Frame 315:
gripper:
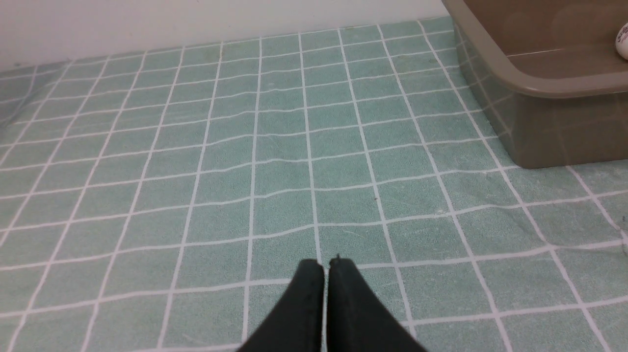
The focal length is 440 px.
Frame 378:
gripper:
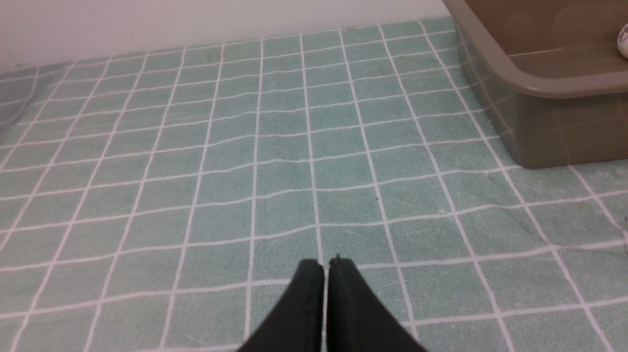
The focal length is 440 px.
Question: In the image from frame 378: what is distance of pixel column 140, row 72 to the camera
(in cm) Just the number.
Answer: 52.3

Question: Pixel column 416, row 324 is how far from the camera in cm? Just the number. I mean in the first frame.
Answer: 25.2

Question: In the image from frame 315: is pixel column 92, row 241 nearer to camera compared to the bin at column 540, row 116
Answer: nope

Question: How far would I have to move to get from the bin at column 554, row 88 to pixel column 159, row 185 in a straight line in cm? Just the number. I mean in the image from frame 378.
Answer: 29.4

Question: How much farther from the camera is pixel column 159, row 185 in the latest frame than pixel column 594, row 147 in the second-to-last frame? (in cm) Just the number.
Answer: 5.9

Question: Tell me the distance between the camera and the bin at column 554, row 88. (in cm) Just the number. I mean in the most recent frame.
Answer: 25.2

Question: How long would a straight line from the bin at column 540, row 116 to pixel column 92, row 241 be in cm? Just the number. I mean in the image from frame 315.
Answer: 32.1

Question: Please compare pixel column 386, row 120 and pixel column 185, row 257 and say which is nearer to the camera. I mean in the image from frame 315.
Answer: pixel column 185, row 257

